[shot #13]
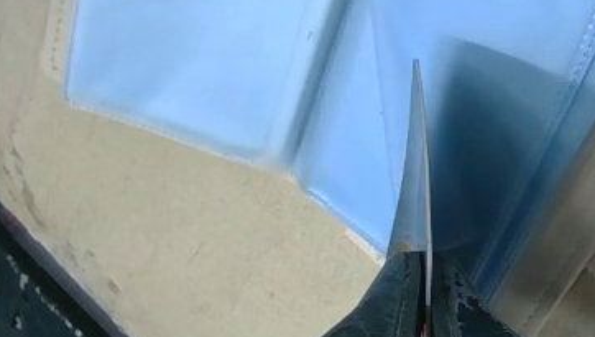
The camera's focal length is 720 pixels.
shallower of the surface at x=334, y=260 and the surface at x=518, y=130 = surface at x=518, y=130
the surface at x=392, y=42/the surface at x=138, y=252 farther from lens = surface at x=138, y=252
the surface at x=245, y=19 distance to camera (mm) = 180
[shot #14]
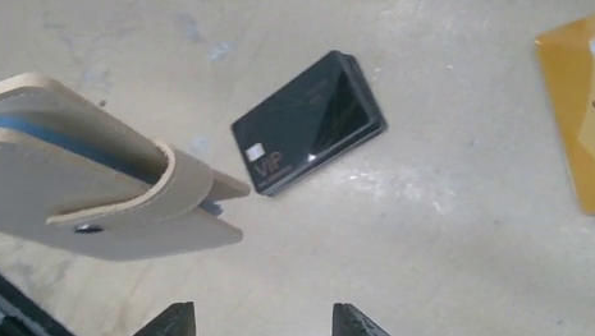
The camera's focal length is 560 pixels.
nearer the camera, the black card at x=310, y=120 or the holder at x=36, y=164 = holder
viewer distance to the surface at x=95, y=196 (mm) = 143
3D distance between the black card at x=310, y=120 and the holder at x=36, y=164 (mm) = 229
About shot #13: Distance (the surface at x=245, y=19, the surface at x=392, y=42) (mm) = 39
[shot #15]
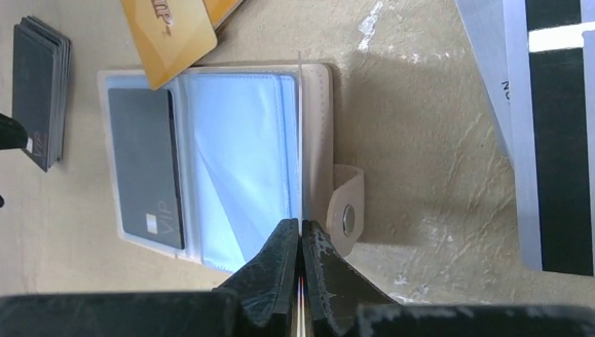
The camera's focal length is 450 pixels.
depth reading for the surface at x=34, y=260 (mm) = 382
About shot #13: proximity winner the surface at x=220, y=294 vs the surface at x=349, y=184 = surface at x=349, y=184
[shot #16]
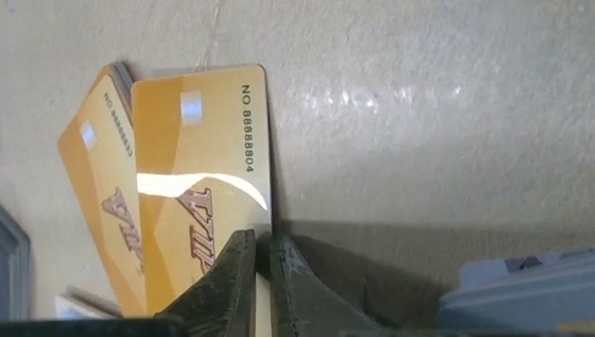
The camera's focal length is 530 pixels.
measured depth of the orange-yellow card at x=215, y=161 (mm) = 157
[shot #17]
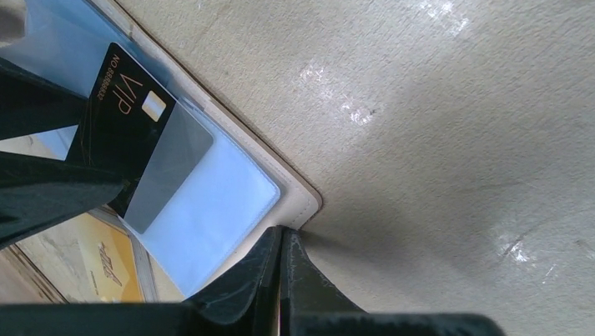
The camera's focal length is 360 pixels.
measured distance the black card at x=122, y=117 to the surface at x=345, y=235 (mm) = 105
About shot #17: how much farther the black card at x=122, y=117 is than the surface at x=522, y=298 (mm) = 42
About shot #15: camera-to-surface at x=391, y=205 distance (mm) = 172
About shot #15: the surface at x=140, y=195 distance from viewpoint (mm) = 252
